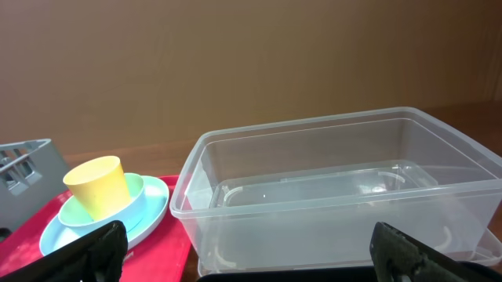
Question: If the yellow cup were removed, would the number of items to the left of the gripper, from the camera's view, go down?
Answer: yes

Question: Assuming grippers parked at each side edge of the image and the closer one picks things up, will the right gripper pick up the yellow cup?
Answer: no

